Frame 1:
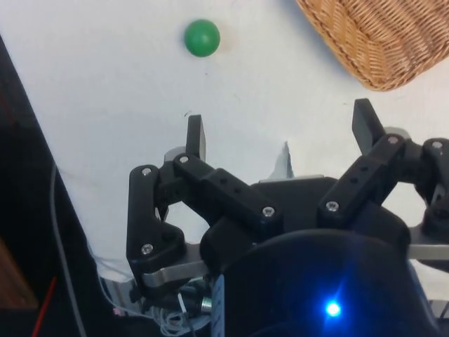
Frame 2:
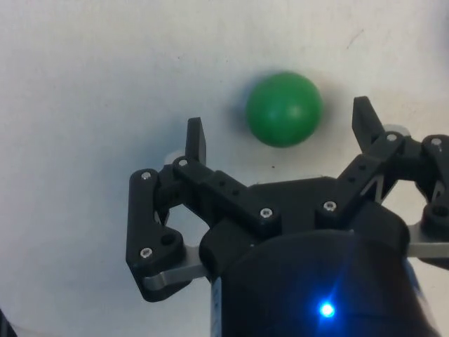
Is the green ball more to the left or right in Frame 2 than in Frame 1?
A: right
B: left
A
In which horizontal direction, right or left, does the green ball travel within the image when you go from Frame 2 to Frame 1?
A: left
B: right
A
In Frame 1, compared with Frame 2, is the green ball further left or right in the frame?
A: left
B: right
A
